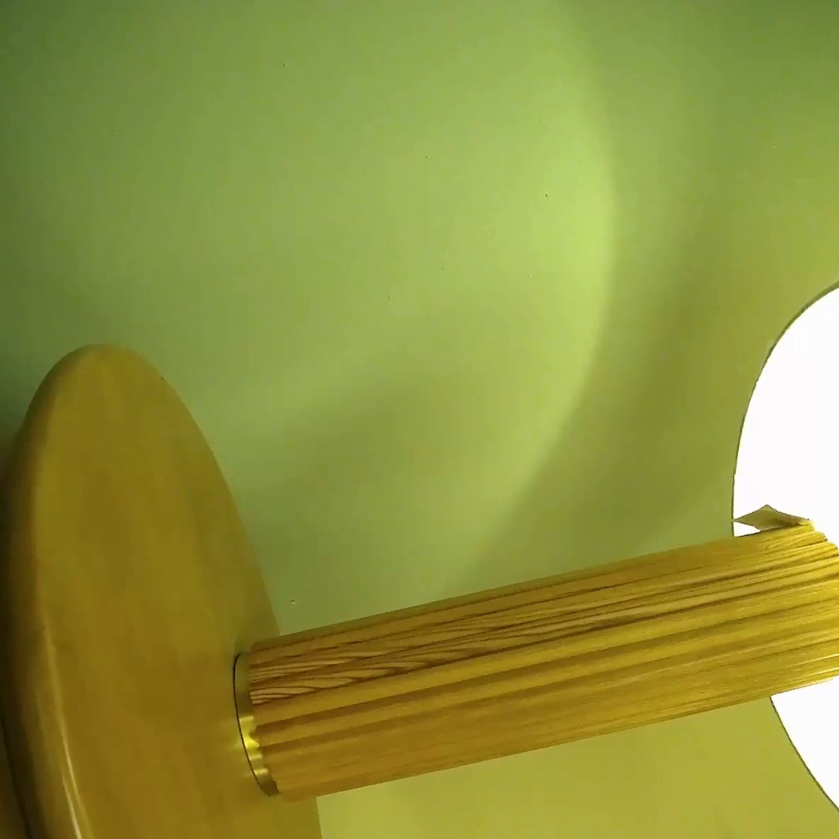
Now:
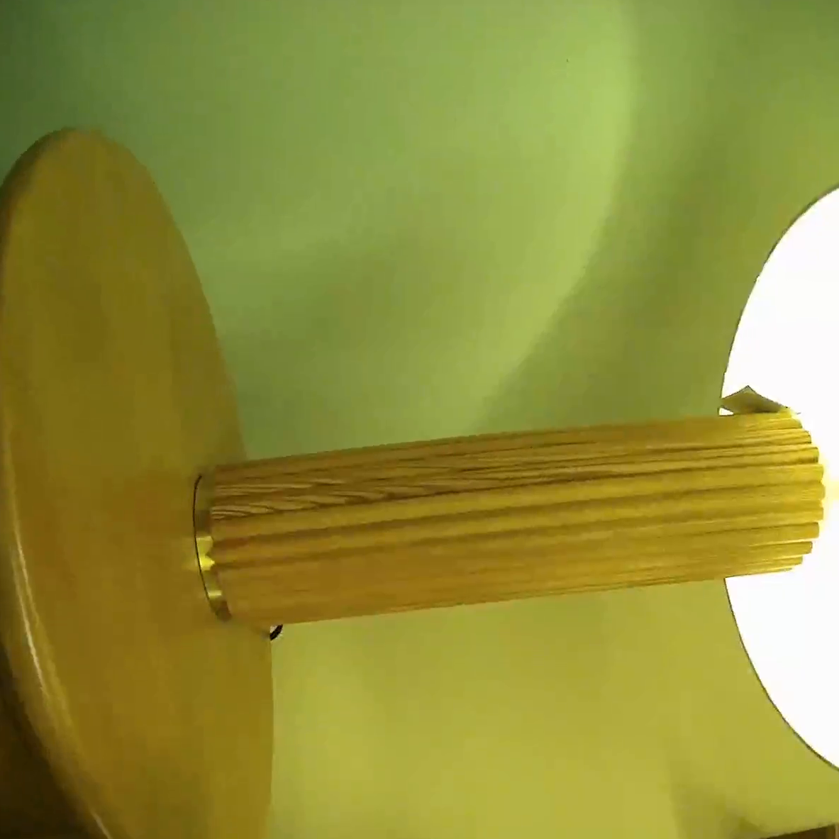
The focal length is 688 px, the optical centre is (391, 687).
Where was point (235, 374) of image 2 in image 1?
[253, 527]
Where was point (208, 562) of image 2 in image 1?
[252, 743]
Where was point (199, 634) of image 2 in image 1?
[247, 814]
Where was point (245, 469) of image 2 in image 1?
[281, 647]
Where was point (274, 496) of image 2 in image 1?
[313, 673]
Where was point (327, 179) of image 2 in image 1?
[326, 342]
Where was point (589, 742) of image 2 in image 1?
[639, 836]
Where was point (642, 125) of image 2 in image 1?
[625, 250]
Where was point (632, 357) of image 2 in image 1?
[635, 463]
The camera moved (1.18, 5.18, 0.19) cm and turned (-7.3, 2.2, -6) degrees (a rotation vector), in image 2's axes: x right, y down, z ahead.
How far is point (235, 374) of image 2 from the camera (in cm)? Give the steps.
In image 1: (253, 527)
Lens distortion: too large to triangulate
Depth: about 79.3 cm
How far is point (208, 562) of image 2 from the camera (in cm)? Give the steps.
In image 1: (252, 743)
Lens distortion: small
With the camera's turn undone = (252, 743) rotated by (7.3, -2.2, 6) degrees = (224, 639)
Shift in y = 639 - 562 = 77 px
Pixels from centre = 639 - 687 = -48 px
Depth = (focal length * move down - pixels from centre * move ahead) / shift = (688 * 5.18 - (-48) * 0.19) / 77 = (3563.84 - (-9.12)) / 77 = 3572.96 / 77 = 46.4 cm
